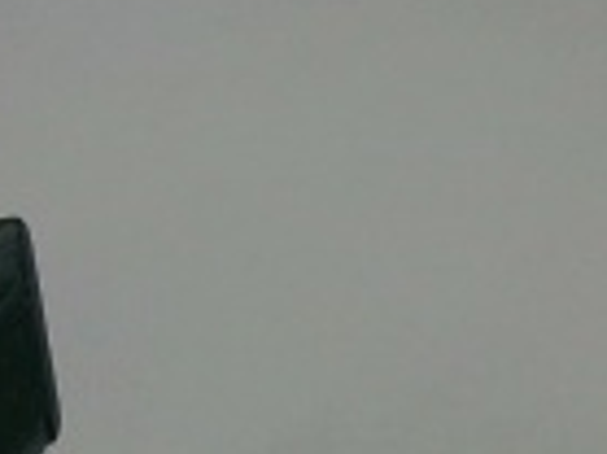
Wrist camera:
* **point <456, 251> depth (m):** 0.238
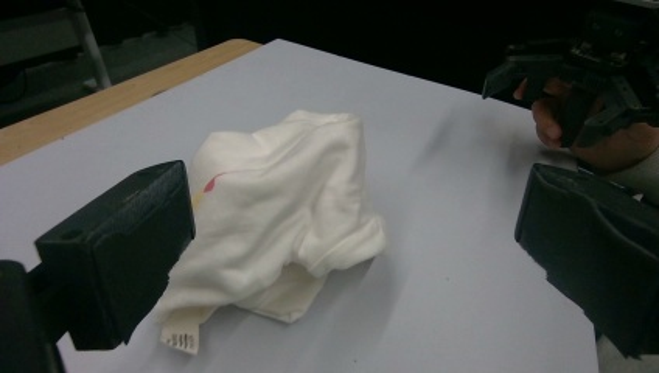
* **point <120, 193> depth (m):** 0.071
